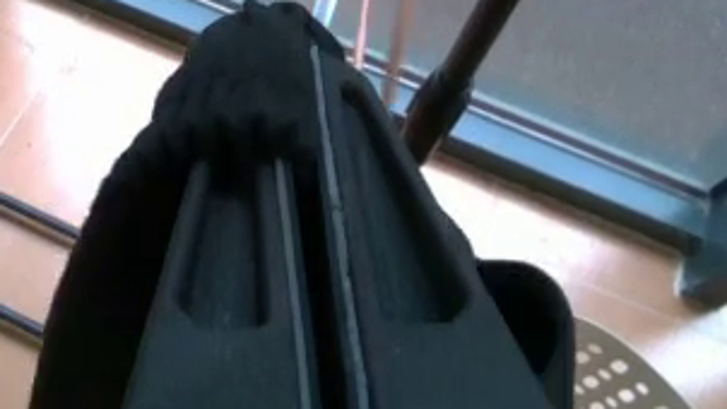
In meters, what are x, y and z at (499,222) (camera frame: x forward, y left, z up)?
(1.435, -0.234, -0.025)

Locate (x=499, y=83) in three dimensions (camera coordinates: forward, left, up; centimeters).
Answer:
(141.5, -23.8, 22.1)

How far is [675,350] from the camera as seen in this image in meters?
1.421

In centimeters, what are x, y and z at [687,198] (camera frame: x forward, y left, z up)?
(149.5, -56.8, 1.9)

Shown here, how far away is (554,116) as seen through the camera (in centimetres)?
145.0

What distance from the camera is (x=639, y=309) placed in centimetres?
143.7

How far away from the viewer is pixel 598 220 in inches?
58.79

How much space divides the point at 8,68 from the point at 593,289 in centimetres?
110.2

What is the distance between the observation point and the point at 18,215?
3.949ft

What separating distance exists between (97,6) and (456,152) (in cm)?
72.8

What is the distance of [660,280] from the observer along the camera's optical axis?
147.4cm

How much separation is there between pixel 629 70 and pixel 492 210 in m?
0.330

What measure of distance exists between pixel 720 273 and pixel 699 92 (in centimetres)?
30.0

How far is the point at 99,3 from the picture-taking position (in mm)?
1388

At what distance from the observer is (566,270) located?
1.433m

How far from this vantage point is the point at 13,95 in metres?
1.291

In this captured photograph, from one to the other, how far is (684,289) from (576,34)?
0.507 m
